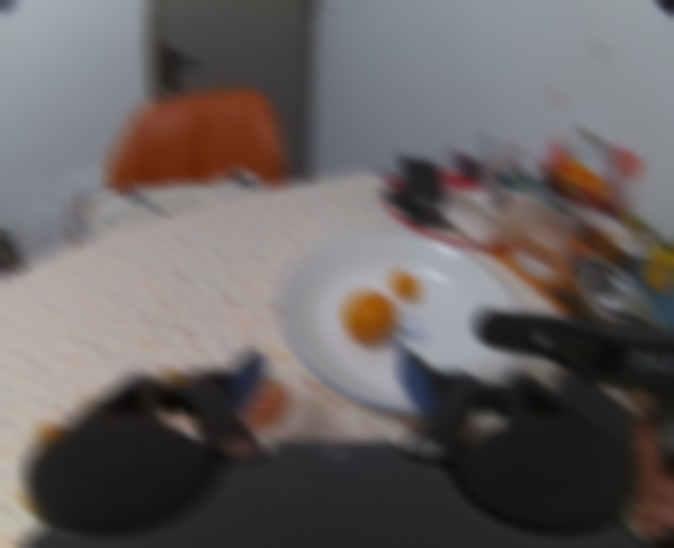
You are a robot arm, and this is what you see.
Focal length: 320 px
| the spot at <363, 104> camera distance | 123.1 cm |
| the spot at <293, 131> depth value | 165.2 cm |
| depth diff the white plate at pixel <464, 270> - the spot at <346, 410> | 8.9 cm |
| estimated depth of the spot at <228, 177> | 65.6 cm |
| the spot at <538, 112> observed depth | 60.6 cm |
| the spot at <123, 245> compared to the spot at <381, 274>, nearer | the spot at <381, 274> |
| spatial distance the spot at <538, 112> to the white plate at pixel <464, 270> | 67.0 cm |
